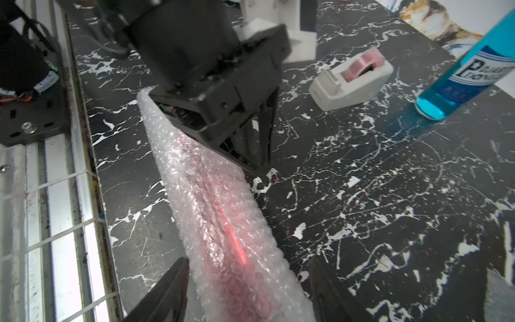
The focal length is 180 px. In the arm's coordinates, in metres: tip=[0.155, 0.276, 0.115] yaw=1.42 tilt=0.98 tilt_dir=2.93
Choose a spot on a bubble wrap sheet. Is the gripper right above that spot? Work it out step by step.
Bubble wrap sheet: at (249, 287)
Going straight down, the gripper lands at: (245, 268)
Error right in the image ≈ 0.004 m
Error up in the image ≈ -0.014 m
Image right, in the arm's axes = (cos(yaw), sin(yaw)) = (cos(1.42), sin(1.42)) = (0.150, 0.989)
Image up, in the arm's axes = (-sin(yaw), cos(yaw)) = (-0.989, 0.150)
Move = error right × image right + error up × image up = 0.004 × (0.150, 0.989) + (-0.014) × (-0.989, 0.150) = (0.014, 0.002) m
New position = tip + move = (0.155, 0.276) + (0.014, 0.002) = (0.169, 0.278) m
Length of the move = √(0.014² + 0.002²) = 0.014 m
Lined up (within 0.02 m)? 0.014 < 0.02, so yes
